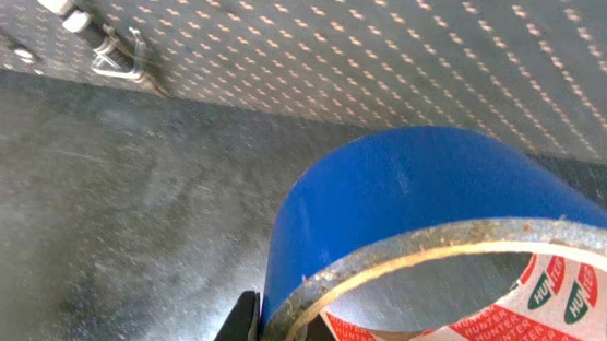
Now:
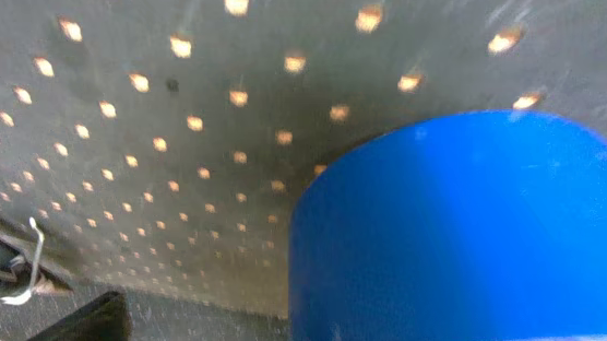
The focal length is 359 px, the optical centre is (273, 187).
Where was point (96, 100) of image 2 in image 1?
out of view
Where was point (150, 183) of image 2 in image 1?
out of view
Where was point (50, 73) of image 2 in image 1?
out of view
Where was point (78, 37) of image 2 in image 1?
out of view
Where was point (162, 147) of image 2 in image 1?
out of view
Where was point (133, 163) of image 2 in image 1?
out of view
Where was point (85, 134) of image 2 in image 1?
out of view
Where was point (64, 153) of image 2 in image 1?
out of view
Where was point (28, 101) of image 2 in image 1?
out of view
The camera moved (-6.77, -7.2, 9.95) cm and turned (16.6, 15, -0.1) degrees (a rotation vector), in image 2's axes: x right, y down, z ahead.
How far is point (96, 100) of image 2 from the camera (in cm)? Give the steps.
Match in image 1: out of view, so can't triangulate
Depth ≈ 10.7 cm
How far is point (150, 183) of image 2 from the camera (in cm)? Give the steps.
Match in image 1: out of view, so can't triangulate
Depth ≈ 14.5 cm
